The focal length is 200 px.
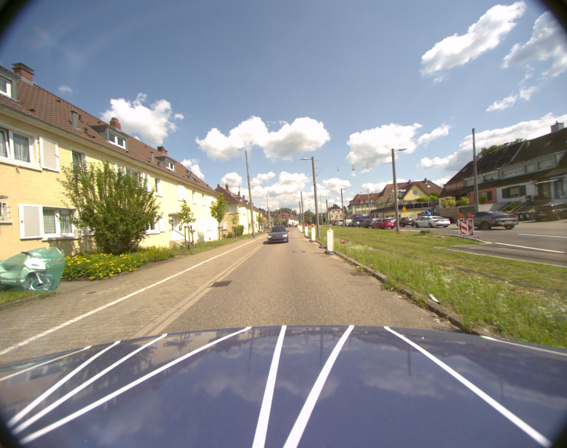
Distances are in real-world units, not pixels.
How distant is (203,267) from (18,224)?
6926 mm

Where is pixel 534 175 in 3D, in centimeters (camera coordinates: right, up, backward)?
(3086, 628, -2460)

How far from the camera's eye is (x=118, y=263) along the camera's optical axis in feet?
24.4

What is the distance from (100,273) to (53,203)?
5.17m

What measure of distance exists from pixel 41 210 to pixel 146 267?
15.9ft

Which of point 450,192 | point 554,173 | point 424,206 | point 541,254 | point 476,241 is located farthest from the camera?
point 424,206

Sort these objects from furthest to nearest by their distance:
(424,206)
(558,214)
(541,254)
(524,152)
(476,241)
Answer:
(424,206) > (524,152) > (558,214) > (476,241) > (541,254)

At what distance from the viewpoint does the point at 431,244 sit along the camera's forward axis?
12.1 meters

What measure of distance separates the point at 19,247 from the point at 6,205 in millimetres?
1590

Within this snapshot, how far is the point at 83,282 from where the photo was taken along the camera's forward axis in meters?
6.60

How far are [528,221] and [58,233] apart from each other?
3776cm

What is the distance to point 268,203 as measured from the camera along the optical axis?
69532 mm

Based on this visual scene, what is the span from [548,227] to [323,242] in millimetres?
18476

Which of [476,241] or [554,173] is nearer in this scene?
[476,241]

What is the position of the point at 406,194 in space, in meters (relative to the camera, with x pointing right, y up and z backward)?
(31.87, 8.34, -51.99)

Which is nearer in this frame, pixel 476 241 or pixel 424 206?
pixel 476 241

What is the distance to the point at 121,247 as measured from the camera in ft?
28.2

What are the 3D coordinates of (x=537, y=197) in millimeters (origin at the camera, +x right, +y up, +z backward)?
(30774, 3468, -24244)

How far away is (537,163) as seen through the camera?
2459 centimetres

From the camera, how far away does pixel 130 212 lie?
8066mm

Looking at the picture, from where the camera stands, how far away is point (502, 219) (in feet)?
50.6

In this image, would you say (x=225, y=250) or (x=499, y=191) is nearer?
(x=225, y=250)

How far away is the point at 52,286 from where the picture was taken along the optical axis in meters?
5.61
